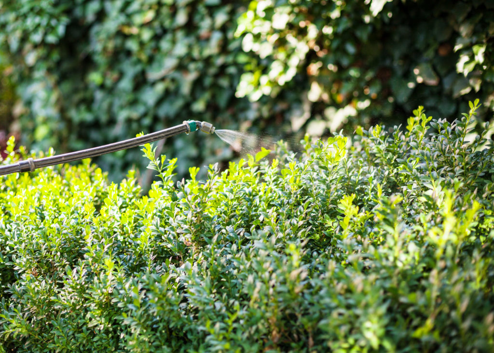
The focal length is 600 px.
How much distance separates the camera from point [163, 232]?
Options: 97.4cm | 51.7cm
97.4cm
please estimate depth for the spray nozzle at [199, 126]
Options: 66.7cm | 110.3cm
110.3cm
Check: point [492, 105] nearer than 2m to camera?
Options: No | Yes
Yes
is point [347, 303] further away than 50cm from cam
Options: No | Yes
Yes
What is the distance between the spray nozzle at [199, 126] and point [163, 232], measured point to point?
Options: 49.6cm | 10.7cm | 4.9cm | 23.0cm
23.0cm
